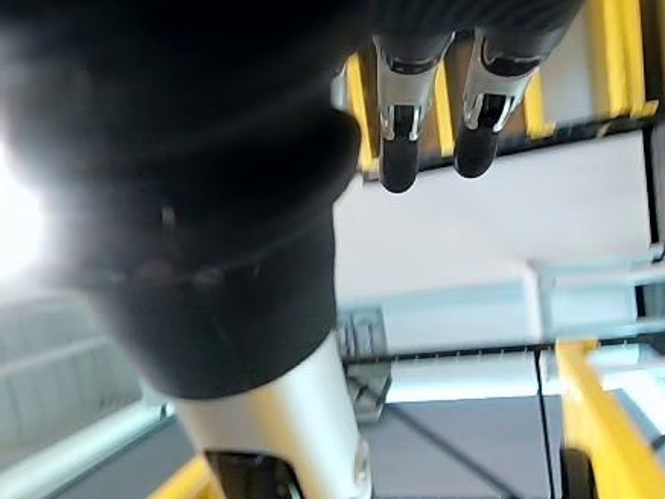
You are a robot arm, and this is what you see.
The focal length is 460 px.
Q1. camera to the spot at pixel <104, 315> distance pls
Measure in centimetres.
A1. 8.5 cm.

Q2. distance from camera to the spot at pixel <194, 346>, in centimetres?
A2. 8.2 cm.

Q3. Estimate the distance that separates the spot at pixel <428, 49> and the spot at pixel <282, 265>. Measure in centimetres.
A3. 6.9 cm.

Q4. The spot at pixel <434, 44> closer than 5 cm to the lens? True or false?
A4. False.

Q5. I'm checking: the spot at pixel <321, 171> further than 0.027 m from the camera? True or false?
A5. True.

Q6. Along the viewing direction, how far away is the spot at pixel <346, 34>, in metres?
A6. 0.052 m.

